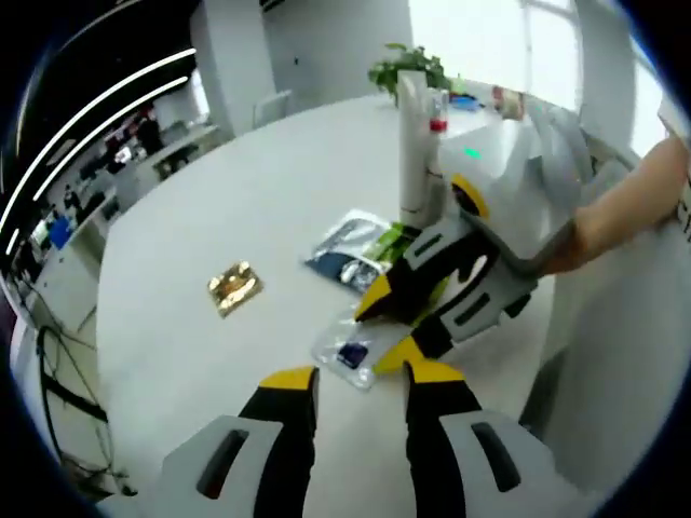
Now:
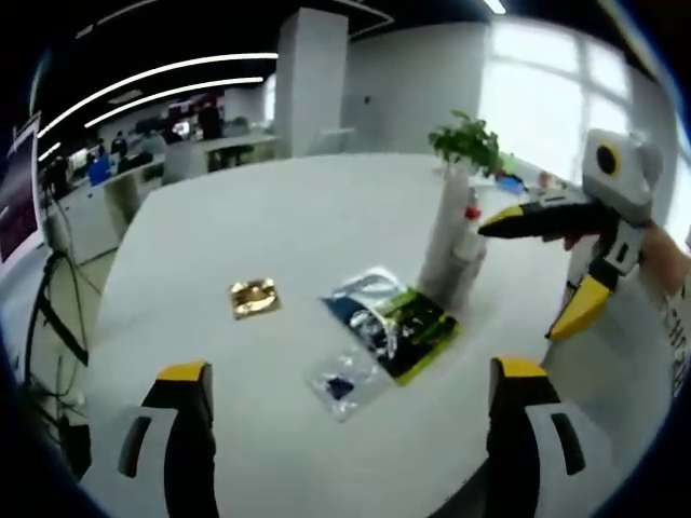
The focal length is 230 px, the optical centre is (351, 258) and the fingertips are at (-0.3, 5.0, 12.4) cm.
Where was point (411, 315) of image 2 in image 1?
[405, 250]
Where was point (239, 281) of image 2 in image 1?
[214, 276]
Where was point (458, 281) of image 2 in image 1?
[443, 200]
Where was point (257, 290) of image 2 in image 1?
[234, 278]
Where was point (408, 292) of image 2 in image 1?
[394, 228]
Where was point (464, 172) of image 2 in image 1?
[421, 84]
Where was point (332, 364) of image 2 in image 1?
[335, 330]
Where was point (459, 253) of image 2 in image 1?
[436, 169]
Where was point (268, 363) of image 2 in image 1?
[269, 352]
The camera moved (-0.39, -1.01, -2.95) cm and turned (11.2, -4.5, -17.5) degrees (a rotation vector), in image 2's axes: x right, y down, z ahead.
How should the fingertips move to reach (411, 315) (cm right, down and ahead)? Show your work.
Same point in image 1: (405, 250)
Lens distortion: small
Without the rotation = (405, 250) rotated by (-11.2, 4.5, 17.5) degrees = (418, 315)
Disparity in x = 418 − 411 = 7 px, too small to triangulate
Depth ≈ 27.7 cm
Right of the camera ≈ 7.6 cm
Down from the camera ≈ 7.2 cm
Offset = (right, down, depth) − fingertips = (7.6, 7.2, 27.7) − (-0.3, 5.0, 12.4) = (7.9, 2.2, 15.3) cm
If I closed now, would that point be between the fingertips? no
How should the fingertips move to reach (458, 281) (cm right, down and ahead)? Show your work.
Same point in image 1: (443, 200)
Lens distortion: too large to triangulate
Depth ≈ 26.1 cm
Right of the camera ≈ 13.2 cm
Down from the camera ≈ 2.8 cm
Offset = (right, down, depth) − fingertips = (13.2, 2.8, 26.1) − (-0.3, 5.0, 12.4) = (13.5, -2.2, 13.7) cm
If I closed now, would that point be between the fingertips? no
